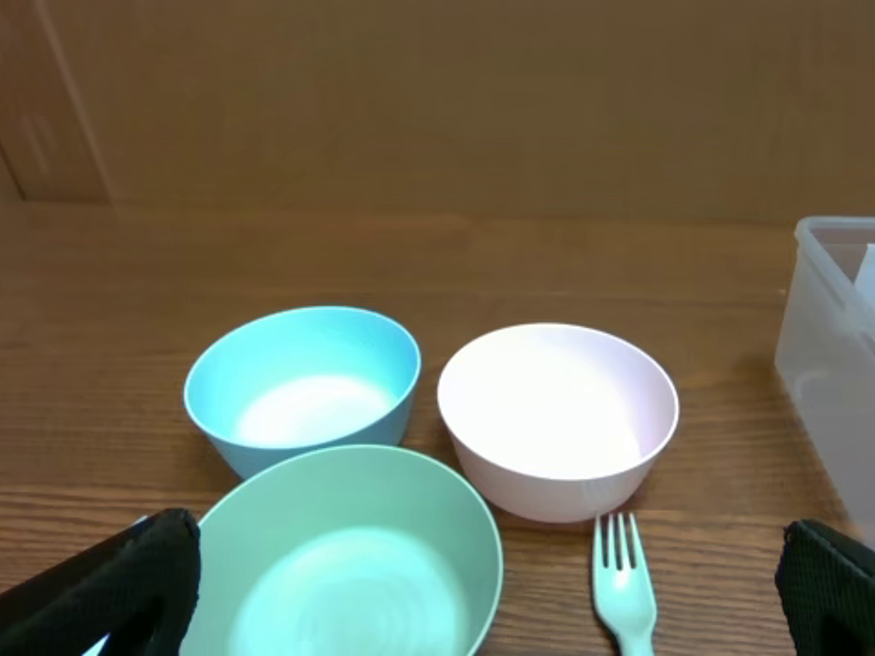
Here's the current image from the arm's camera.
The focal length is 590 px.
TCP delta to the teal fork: right by 5 cm, down by 13 cm and forward by 10 cm
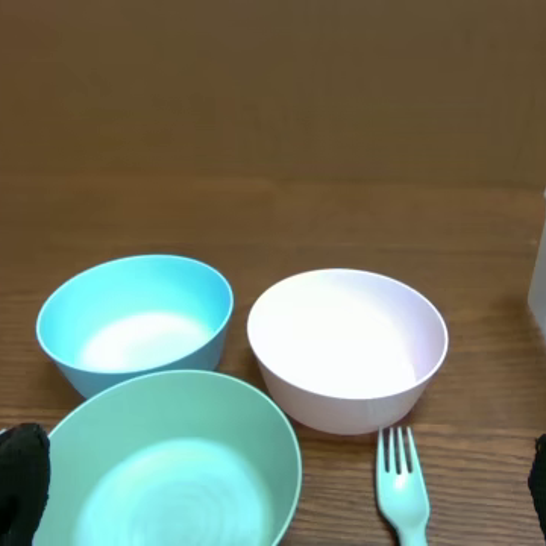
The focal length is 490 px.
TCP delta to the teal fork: right by 5 cm, down by 13 cm and forward by 10 cm
